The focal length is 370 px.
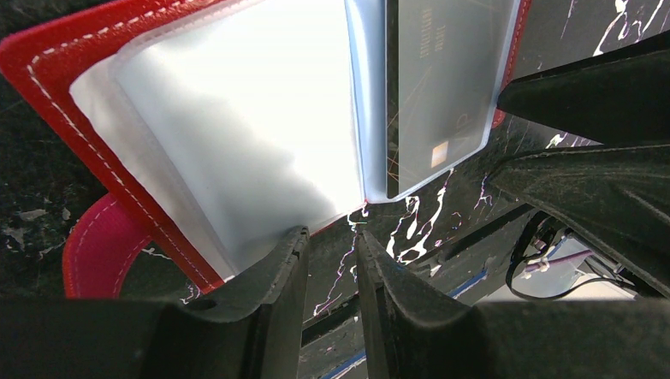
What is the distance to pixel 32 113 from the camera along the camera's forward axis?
3.08 inches

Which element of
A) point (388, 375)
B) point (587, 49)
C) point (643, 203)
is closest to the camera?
point (388, 375)

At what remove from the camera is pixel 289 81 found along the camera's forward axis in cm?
10.0

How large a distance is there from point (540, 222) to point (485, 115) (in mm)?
227

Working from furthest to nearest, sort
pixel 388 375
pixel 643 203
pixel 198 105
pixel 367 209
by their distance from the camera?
pixel 367 209 > pixel 643 203 > pixel 198 105 > pixel 388 375

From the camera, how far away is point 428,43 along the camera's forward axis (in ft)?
0.369

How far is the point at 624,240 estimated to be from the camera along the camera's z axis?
13.0 cm

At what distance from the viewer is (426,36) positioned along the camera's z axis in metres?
0.110

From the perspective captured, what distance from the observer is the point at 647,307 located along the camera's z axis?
0.033 m

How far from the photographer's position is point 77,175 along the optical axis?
91 millimetres

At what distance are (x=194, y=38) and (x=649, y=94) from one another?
15.1 centimetres

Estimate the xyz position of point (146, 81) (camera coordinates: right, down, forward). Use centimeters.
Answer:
(-4.1, -2.3, 8.0)

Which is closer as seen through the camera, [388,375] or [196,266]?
[388,375]

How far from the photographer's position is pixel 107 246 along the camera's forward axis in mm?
98

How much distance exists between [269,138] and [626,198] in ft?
0.373

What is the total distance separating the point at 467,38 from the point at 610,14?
0.133 meters

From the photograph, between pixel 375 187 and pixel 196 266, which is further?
pixel 375 187

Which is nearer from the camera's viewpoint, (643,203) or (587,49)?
(643,203)

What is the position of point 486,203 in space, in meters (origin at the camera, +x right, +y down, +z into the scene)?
(0.103, 0.009, 0.250)

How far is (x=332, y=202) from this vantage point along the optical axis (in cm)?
14.3

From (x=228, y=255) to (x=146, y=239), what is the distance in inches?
1.05

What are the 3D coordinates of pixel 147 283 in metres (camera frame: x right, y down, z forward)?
(-0.063, 0.032, 0.123)

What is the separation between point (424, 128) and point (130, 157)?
0.317 ft
